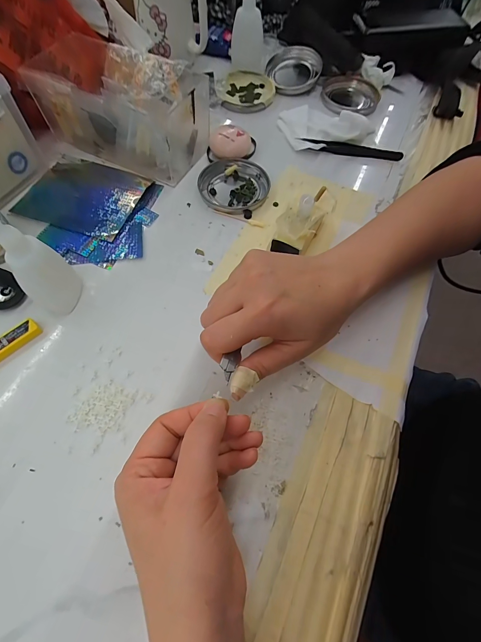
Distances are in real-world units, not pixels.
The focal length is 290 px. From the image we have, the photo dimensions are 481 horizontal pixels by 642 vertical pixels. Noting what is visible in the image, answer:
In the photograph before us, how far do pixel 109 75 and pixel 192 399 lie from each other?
1.245ft

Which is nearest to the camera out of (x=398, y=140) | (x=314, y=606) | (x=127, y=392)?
(x=314, y=606)

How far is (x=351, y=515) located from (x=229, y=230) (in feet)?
0.915

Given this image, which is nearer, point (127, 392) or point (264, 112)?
point (127, 392)

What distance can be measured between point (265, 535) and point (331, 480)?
0.198 ft

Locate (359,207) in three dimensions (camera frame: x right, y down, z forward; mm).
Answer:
(133, -125, 348)

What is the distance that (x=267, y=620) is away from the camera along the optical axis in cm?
16.8

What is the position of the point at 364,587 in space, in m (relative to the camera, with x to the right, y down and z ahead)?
(0.082, 0.178, 0.182)

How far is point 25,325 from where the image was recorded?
0.821 ft

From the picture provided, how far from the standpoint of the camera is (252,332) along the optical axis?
18.6 centimetres

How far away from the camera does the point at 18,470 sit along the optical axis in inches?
7.99

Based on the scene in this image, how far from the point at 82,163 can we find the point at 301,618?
0.477 m

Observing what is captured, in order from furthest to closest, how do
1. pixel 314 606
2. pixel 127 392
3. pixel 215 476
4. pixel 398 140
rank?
pixel 398 140 > pixel 127 392 > pixel 314 606 > pixel 215 476

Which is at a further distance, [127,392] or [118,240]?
[118,240]

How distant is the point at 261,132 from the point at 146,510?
430mm

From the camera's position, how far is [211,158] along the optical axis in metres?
0.370

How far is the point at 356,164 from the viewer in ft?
1.267

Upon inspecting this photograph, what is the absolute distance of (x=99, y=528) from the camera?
18.8 cm

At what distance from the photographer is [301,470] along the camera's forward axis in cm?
21.0

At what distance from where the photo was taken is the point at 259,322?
0.183 metres

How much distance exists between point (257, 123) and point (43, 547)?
19.20 inches

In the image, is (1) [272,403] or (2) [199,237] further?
(2) [199,237]

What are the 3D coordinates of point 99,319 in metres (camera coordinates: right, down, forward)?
(-0.128, 0.001, 0.263)
